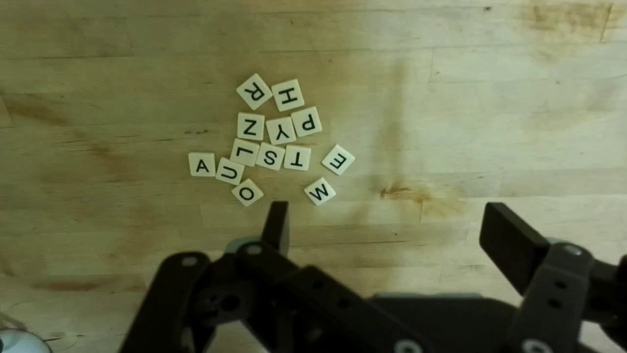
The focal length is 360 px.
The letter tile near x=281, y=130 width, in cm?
1.8 cm
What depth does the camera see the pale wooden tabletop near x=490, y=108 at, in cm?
25.5 cm
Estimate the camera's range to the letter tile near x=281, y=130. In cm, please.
25.8 cm
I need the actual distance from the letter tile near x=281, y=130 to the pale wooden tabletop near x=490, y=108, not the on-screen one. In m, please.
0.149 m
